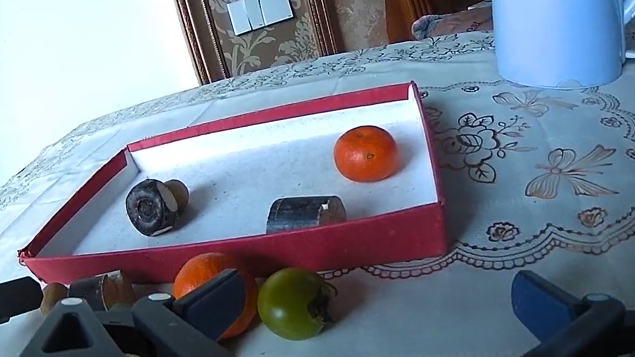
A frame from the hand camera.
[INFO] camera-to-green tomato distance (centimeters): 16.6
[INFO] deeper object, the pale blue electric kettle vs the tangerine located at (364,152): pale blue electric kettle
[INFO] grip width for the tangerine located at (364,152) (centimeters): 4.5
